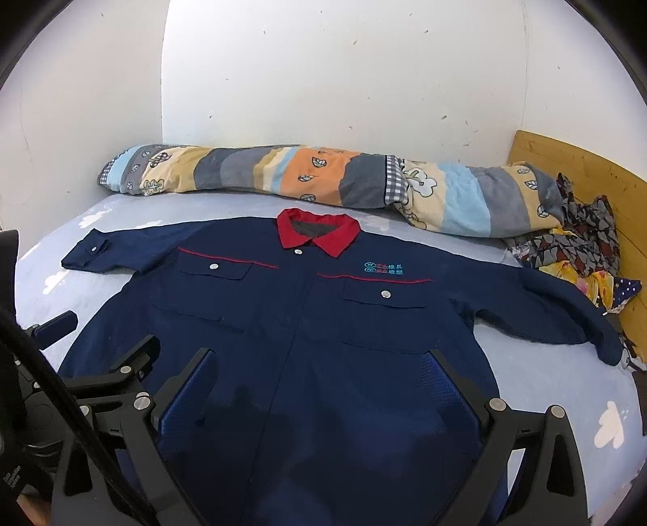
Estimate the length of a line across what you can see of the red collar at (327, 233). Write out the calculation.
Physical span ≈ 17.1 cm
Opposite edges: (277, 228), (355, 237)
Span in the image = sqrt((355 - 277)^2 + (237 - 228)^2) = 79 px
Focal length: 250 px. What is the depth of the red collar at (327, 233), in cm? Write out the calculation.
Distance from the camera = focal length * physical span / span in the image = 250 * 17.1 / 79 = 54.1 cm
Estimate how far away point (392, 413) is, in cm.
22.9
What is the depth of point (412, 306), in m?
0.36
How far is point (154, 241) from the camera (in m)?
0.47
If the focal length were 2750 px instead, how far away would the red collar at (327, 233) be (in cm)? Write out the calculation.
Distance from the camera = focal length * physical span / span in the image = 2750 * 17.1 / 79 = 595.3 cm
